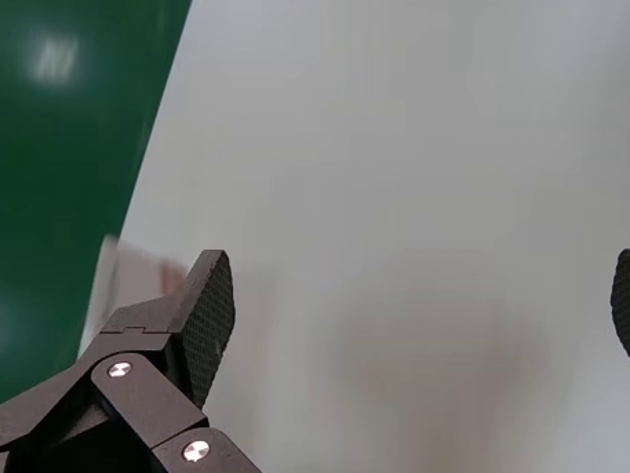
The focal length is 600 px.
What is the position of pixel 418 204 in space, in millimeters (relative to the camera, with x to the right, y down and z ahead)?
(80, -24, 455)

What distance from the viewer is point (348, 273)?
1.484ft

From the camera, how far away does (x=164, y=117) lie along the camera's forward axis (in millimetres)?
512

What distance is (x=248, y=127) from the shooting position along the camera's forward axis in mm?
496

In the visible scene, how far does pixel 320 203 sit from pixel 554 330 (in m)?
0.198

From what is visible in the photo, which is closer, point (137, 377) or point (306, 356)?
point (137, 377)

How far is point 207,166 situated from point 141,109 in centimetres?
8.1

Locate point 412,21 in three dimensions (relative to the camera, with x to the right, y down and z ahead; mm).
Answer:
(82, -179, 492)

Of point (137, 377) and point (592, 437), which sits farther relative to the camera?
point (592, 437)

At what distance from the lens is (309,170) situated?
478mm

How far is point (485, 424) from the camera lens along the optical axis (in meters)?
0.409

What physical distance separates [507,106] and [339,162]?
139 mm

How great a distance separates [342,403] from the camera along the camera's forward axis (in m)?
0.431

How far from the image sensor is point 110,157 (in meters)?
0.513

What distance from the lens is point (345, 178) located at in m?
0.471

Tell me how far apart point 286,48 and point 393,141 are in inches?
4.90

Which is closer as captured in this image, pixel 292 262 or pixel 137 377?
pixel 137 377

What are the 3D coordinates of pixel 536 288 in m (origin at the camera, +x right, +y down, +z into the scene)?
(0.162, 0.038, 0.424)

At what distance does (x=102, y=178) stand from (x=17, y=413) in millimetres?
432

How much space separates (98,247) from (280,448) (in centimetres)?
21.4

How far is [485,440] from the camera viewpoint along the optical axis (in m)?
0.407
